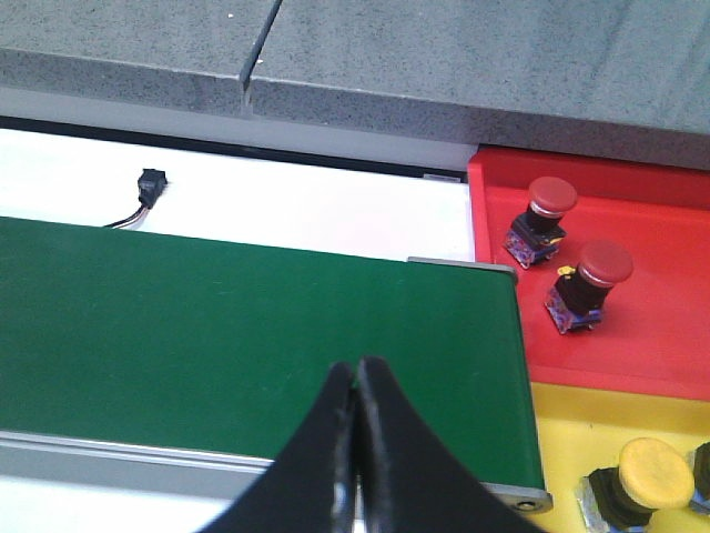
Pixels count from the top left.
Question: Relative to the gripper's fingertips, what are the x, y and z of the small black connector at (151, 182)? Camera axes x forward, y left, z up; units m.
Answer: (0.388, 0.193, 0.098)

